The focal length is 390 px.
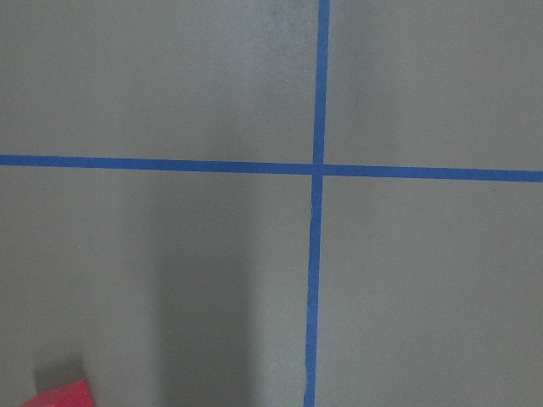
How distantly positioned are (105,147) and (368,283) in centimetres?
27.9

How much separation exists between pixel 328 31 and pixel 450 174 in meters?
0.174

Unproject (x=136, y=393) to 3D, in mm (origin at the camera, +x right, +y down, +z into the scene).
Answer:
(-127, 180, 367)

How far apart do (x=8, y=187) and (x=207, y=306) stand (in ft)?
0.732

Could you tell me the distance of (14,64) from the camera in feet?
1.237

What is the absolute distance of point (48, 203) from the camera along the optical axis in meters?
0.373

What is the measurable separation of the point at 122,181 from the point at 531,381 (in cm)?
42.3

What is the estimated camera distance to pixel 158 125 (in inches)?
14.60

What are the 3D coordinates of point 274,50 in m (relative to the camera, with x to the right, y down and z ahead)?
(0.003, -0.142, 0.368)

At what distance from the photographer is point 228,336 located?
1.201 ft

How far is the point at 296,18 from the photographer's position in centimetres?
36.7

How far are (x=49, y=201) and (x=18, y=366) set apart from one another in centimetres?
16.0

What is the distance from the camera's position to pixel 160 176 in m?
0.370

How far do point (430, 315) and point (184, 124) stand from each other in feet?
0.953

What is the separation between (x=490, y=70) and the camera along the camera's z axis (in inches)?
14.17

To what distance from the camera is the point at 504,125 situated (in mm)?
359

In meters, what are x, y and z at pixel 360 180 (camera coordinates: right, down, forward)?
(0.082, -0.020, 0.364)

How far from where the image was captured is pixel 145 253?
0.370 m
